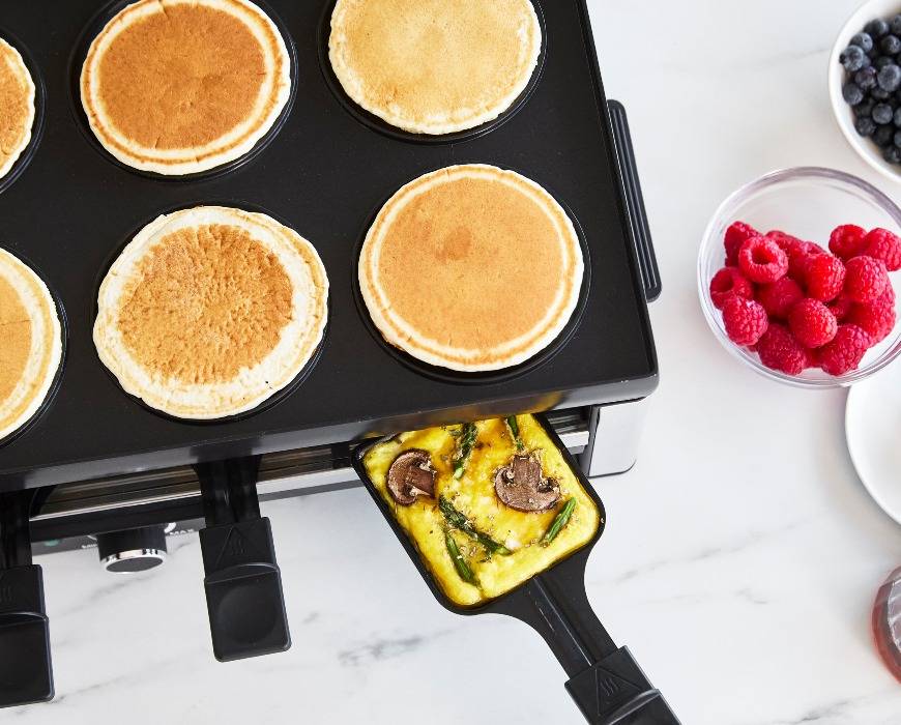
(1) Does the spot at pixel (663,547) appear closer to the camera than the spot at pixel (589,520) in this picture? True or false?
Solution: false
(2) What is the distance between the camera and the black handle at (240,564)? Give it in centimetres. Answer in a sentence.
Solution: The distance from the camera to the black handle at (240,564) comes out to 64.0 cm.
(3) distance from camera to the pancake at (210,312)? Give it in centimetres. Answer in a sentence.
Solution: Seen from the camera, the pancake at (210,312) lies at a depth of 66.2 cm.
